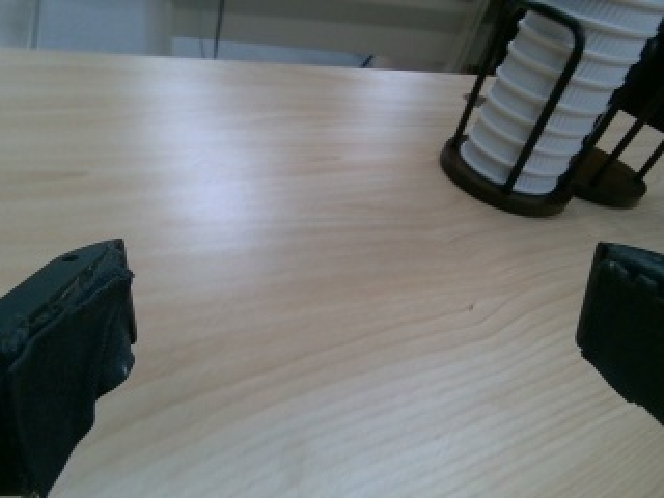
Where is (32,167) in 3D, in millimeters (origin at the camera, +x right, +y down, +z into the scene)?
(-174, -48, 252)

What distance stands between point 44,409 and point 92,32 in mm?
2581

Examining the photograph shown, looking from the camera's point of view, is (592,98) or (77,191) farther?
(592,98)

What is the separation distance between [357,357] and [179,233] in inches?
4.55

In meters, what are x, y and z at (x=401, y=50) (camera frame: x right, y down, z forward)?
(0.273, -0.784, 1.795)

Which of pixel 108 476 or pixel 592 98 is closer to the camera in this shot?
pixel 108 476

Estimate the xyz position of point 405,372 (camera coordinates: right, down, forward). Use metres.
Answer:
(0.033, 0.056, 0.205)

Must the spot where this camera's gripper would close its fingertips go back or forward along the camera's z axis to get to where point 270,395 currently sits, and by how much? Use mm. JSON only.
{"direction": "forward", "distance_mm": 68}

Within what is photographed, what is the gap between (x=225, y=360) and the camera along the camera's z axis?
0.614 feet

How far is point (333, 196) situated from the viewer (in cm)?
30.2

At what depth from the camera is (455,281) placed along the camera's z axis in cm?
26.4

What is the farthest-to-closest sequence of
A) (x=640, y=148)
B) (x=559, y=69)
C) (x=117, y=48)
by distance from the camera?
1. (x=117, y=48)
2. (x=640, y=148)
3. (x=559, y=69)

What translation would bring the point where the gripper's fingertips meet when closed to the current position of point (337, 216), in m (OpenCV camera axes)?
(-0.001, -0.022, 0.173)

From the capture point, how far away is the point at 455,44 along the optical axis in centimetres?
188.7

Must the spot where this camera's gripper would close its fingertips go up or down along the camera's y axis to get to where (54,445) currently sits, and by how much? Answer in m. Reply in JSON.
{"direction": "down", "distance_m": 0.027}

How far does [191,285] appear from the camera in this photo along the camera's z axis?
0.214 m

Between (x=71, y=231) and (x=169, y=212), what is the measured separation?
5.1cm

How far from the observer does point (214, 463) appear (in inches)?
6.10

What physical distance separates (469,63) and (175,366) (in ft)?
6.696

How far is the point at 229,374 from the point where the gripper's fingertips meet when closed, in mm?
98

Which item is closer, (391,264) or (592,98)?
(391,264)

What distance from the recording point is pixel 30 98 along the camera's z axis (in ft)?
1.007

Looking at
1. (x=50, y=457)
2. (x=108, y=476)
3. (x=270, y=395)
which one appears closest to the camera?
(x=50, y=457)

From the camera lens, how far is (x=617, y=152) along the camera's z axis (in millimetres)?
368

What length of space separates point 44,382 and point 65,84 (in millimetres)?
351

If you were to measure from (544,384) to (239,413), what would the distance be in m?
0.146

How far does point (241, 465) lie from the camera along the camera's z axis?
0.157m
